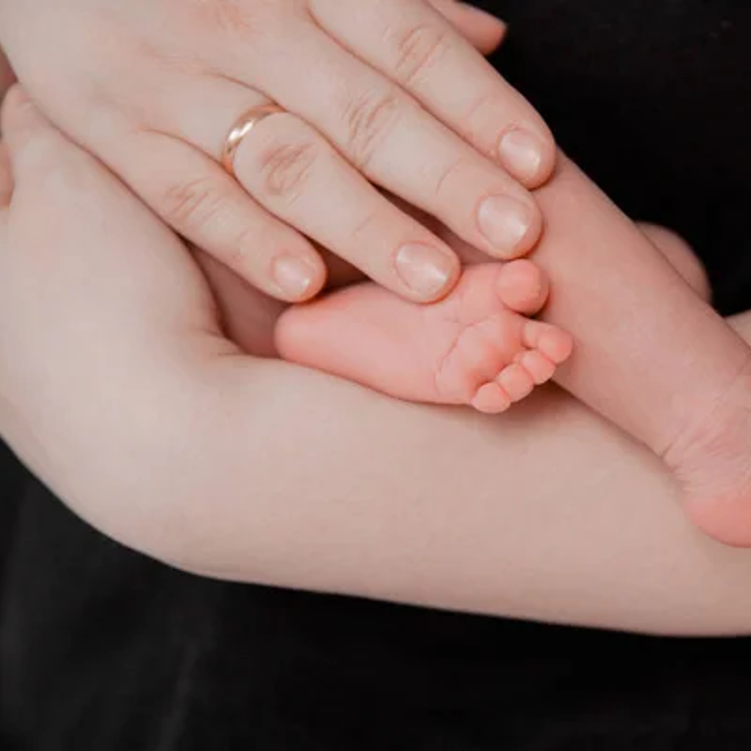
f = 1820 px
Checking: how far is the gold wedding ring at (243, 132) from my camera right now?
Around 17 in.
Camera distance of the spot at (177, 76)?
Around 17 in.
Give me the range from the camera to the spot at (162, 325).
Around 16 in.
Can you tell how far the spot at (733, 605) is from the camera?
Around 17 in.
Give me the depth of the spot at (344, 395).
Around 16 in.
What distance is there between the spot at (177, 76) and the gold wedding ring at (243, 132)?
Around 1 in.
